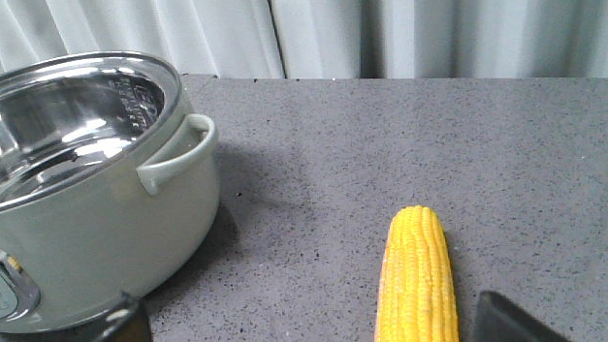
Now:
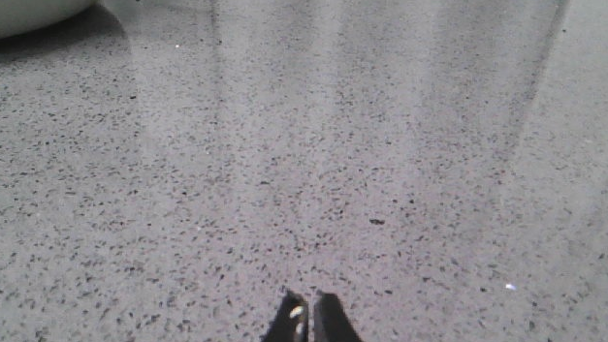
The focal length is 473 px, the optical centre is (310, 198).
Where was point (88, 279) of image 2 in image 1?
out of view
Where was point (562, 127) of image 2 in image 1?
out of view
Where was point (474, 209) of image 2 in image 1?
out of view
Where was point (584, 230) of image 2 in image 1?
out of view
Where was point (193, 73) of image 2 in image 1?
[302, 309]
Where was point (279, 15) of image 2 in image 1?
[363, 199]
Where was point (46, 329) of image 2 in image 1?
out of view
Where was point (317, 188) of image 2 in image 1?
out of view
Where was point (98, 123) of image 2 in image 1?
out of view
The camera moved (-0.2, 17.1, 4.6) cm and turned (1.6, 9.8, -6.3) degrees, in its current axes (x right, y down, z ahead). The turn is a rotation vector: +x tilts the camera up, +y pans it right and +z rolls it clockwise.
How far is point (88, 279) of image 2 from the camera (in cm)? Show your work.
Match in image 1: out of view, so can't triangulate
Estimated depth ≈ 16.9 cm
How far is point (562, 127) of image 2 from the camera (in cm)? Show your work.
Match in image 1: out of view, so can't triangulate
Estimated depth ≈ 27.5 cm
